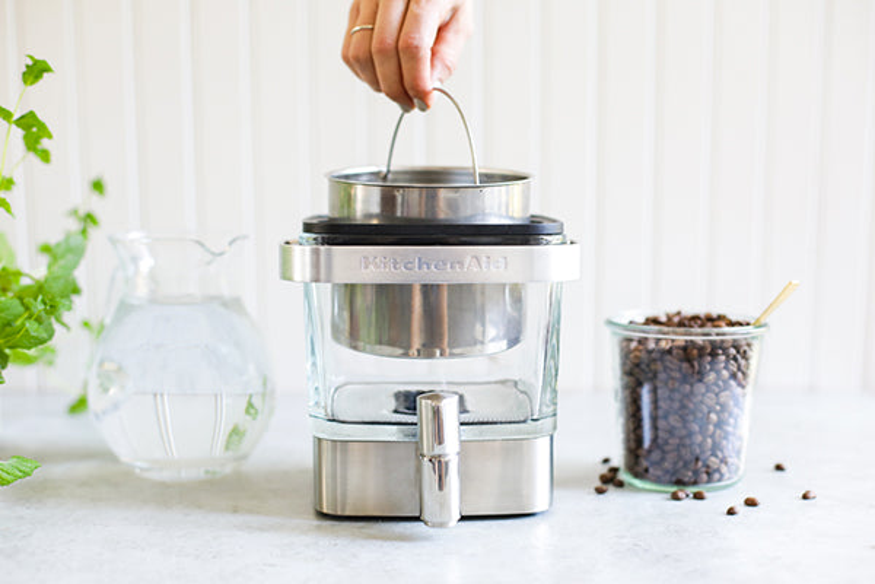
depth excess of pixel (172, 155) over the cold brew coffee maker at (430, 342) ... 16.2 inches
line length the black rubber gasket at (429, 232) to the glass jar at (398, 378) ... 4.6 inches
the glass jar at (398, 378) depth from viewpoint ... 40.7 inches
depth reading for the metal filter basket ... 38.8 inches
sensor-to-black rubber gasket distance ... 38.2 inches
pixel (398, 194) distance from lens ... 38.9 inches
